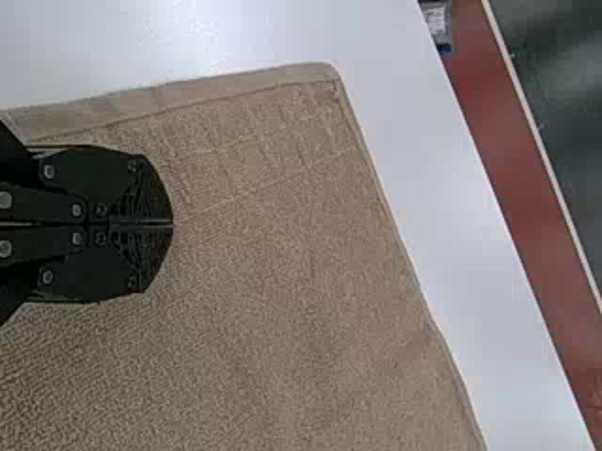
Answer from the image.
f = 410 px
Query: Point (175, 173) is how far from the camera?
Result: About 22.4 cm
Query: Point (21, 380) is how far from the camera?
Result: About 17.2 cm
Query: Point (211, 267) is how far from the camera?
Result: About 22.8 cm
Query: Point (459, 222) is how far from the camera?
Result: About 39.1 cm
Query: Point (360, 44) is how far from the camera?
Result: About 34.8 cm
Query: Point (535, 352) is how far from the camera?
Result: About 43.7 cm
